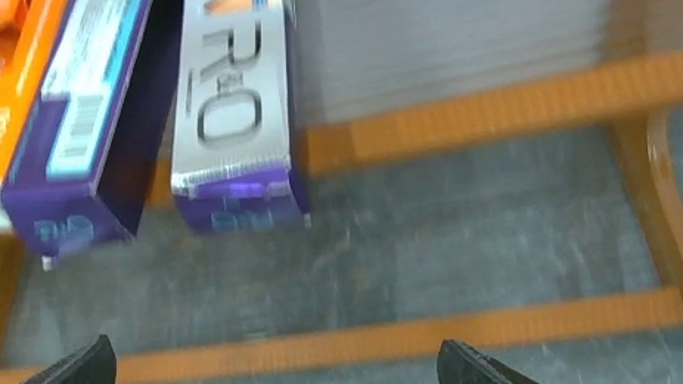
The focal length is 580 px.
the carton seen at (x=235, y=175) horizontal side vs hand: Left
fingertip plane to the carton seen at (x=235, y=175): 0.080 m
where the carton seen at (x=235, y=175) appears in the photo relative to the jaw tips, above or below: Above
